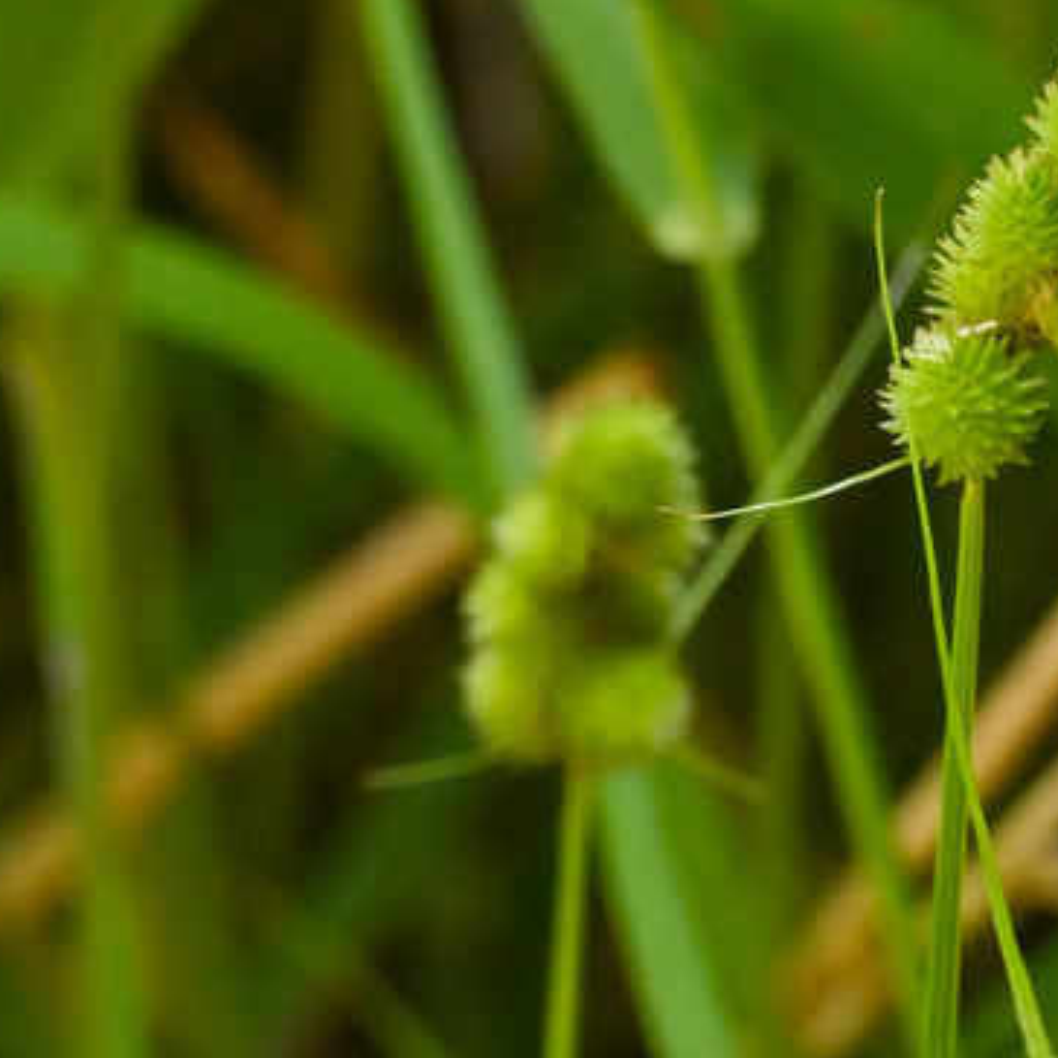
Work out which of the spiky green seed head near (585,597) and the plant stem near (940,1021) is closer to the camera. the plant stem
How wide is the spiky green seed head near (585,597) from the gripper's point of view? 1cm
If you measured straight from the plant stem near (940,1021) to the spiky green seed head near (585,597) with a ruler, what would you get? 5cm
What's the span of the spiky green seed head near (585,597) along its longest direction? 2cm
